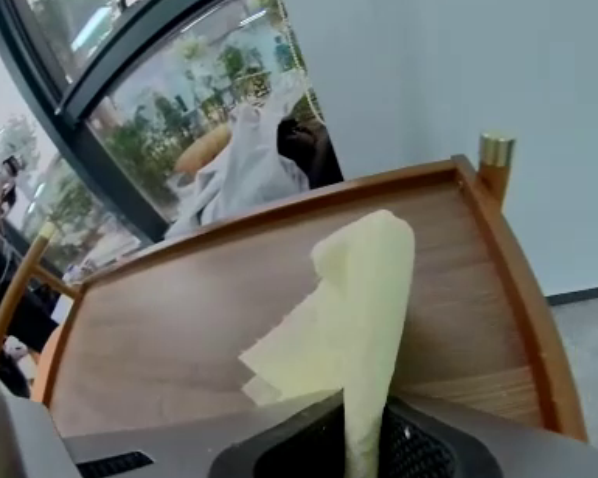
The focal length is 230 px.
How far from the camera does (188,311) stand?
0.204 metres

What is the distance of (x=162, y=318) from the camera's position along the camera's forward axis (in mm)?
219

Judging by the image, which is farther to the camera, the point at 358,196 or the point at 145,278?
the point at 145,278

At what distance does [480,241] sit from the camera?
0.114 meters

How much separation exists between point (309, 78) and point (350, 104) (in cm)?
6.1

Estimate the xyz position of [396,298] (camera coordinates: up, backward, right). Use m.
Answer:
(-0.022, -0.081, 0.037)

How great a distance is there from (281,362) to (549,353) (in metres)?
0.140

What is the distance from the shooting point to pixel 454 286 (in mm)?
106

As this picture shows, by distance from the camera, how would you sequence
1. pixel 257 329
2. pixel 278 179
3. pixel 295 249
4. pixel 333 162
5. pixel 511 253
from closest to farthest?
pixel 511 253
pixel 257 329
pixel 295 249
pixel 278 179
pixel 333 162

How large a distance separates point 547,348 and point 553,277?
2.255ft

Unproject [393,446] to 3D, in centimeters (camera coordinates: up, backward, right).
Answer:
(-7.9, -6.3, 3.2)

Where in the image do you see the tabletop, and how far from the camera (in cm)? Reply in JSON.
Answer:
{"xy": [190, 323], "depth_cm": 19.3}

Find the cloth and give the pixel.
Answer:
(348, 331)

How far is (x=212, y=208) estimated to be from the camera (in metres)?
0.533

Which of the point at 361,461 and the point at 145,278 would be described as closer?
the point at 361,461

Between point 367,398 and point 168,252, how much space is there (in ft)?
0.932

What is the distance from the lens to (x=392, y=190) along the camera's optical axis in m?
0.177

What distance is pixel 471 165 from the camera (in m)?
0.144

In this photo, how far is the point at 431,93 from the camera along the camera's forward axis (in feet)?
0.837
